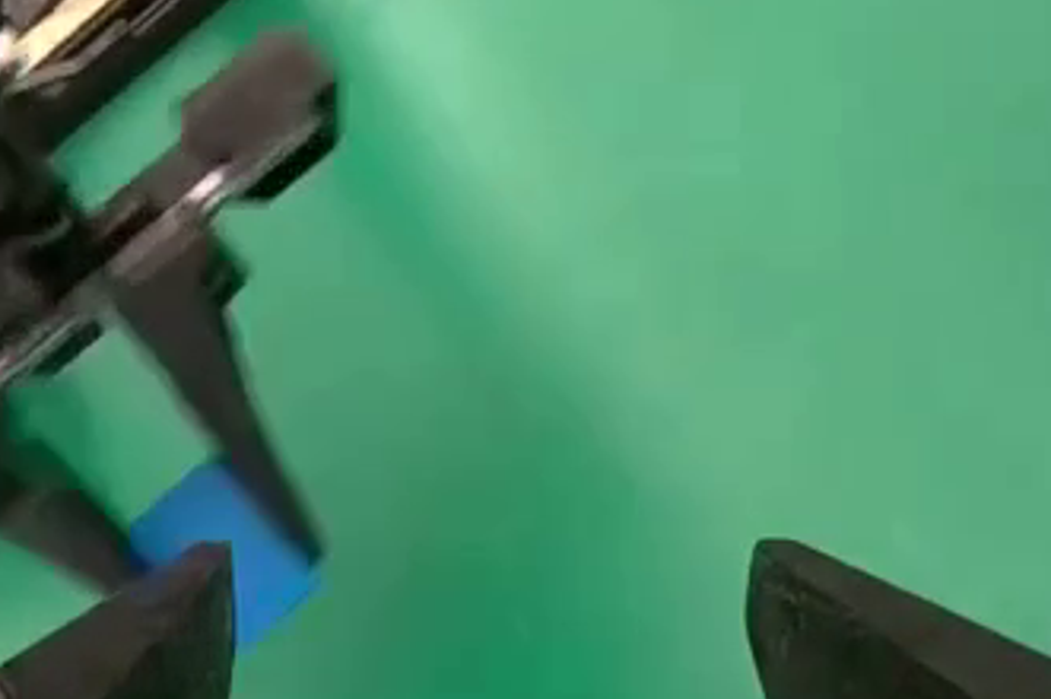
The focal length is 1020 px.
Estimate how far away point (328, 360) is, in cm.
36.7
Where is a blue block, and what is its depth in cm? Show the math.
Pixel: (204, 513)
Opposite edges: (166, 493), (278, 619)
Apparent size = sqrt((278 - 166)**2 + (619 - 493)**2) = 169 px
Real size ~ 4.0 cm
Depth = focal length * real size / apparent size = 1020 * 4.0 / 169 = 24.1 cm
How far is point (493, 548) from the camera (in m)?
0.289
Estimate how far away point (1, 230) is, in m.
0.218
